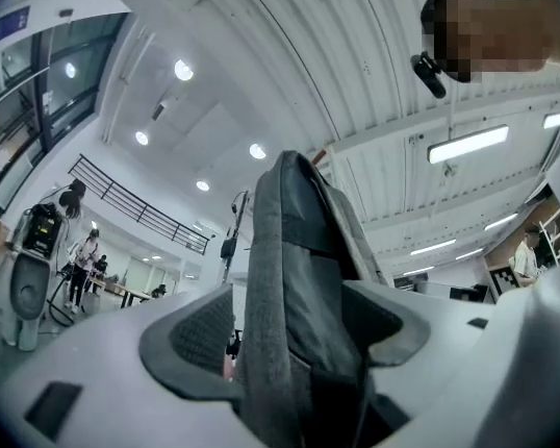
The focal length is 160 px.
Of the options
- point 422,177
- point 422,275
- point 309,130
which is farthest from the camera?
point 422,275

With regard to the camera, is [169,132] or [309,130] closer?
[309,130]

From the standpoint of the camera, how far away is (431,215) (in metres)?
2.103

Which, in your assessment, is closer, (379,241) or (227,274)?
(227,274)

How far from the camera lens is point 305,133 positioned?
1.483 metres

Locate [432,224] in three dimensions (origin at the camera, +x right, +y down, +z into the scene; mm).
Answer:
(3339, 78, 2595)

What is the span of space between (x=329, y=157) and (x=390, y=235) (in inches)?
135.27

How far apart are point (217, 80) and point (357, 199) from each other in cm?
236.2

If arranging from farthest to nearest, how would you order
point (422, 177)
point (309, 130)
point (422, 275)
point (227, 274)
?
point (422, 275), point (422, 177), point (309, 130), point (227, 274)

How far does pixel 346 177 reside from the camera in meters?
1.961

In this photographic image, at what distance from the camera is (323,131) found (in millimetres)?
1441

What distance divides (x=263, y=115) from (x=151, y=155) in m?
4.036

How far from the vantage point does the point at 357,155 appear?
163.8cm

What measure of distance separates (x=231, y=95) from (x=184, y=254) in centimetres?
564.0

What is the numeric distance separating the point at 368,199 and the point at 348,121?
139.3cm

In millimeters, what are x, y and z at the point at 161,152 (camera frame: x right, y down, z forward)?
(-3019, -1739, 3240)

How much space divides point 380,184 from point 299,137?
1385mm

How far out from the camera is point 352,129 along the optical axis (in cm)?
136.8

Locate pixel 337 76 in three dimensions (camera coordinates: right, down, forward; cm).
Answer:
(47.5, -124.1, 94.9)

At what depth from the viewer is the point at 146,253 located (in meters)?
4.893

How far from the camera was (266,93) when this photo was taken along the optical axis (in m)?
1.136

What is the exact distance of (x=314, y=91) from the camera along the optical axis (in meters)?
1.094

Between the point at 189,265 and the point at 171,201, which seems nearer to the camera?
the point at 171,201
